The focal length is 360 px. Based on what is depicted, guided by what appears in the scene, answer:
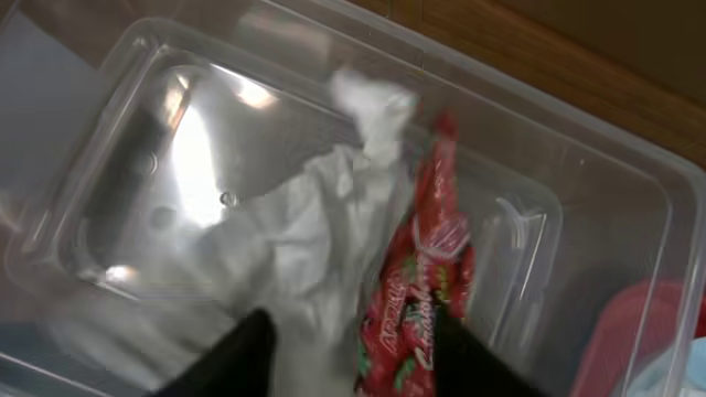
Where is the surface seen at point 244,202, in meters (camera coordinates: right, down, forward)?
(-0.070, 0.001, 0.231)

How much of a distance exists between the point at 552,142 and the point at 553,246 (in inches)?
4.10

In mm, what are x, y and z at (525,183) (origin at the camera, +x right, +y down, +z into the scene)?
(118, -11, 244)

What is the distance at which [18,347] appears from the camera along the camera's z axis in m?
0.207

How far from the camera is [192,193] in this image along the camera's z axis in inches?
9.08

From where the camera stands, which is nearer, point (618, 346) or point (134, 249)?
point (134, 249)

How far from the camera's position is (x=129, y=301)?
0.216 m

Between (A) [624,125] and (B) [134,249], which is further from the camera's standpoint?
(A) [624,125]

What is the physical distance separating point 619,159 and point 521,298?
11.9 cm

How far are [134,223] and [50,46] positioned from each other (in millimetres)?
115

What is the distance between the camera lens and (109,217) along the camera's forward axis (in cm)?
22.5

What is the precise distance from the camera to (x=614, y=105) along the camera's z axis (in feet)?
0.902

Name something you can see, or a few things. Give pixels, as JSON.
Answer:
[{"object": "red-and-white wrapper", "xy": [425, 288]}, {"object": "tub", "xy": [574, 165]}]

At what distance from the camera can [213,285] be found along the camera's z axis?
0.223 metres

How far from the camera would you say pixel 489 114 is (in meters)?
0.182

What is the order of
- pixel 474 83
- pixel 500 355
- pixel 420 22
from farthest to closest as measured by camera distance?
pixel 420 22 > pixel 500 355 > pixel 474 83

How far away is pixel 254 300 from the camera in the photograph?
0.726 feet

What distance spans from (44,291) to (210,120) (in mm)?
143
